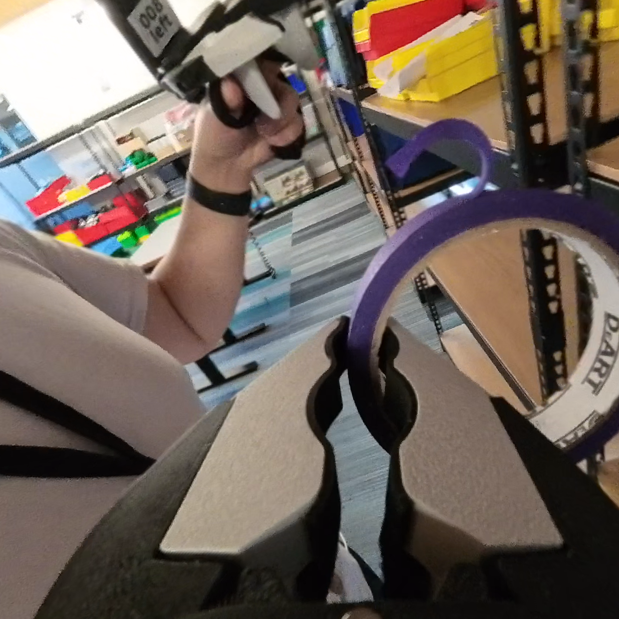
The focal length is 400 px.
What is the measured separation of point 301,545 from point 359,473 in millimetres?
1699

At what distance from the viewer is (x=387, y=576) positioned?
17.58 inches

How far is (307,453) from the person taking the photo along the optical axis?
0.259ft

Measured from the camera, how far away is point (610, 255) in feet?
0.337

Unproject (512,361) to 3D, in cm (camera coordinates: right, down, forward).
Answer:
(47.7, 12.4, 87.2)

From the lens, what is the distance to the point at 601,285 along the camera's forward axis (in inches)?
4.56

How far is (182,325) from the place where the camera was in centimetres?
53.4

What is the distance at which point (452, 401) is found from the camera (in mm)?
89

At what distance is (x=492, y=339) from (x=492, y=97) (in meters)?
0.527

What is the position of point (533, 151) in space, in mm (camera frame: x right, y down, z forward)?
(260, -179, 452)

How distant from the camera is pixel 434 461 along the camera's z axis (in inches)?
2.88

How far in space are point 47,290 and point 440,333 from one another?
72.89 inches

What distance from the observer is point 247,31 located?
0.269 m

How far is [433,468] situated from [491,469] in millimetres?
11

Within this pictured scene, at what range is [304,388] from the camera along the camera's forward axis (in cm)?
9.8

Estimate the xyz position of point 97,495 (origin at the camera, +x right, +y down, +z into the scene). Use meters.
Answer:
(-0.125, 0.115, 0.253)
